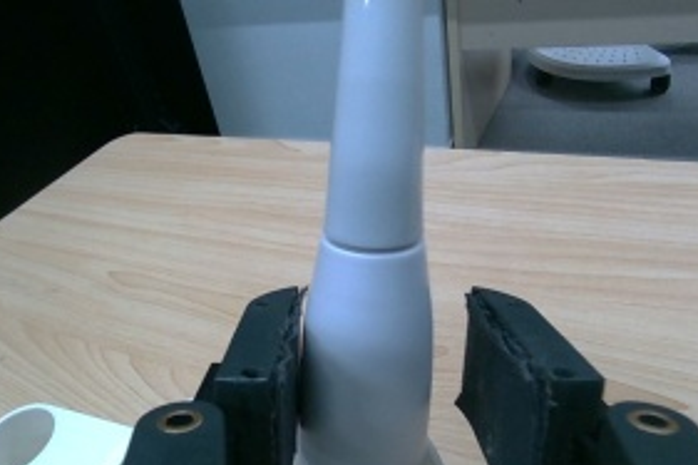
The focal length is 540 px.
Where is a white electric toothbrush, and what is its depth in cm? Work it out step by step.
Position in the image: (368, 324)
Opposite edges: (310, 296), (429, 300)
Size in the image = sqrt((429 - 310)^2 + (300 - 296)^2) = 119 px
Real size ≈ 1.9 cm
Depth = focal length * real size / size in the image = 540 * 1.9 / 119 = 8.6 cm
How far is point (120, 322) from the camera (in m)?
0.312
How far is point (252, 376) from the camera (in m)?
0.072
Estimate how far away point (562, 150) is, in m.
1.421
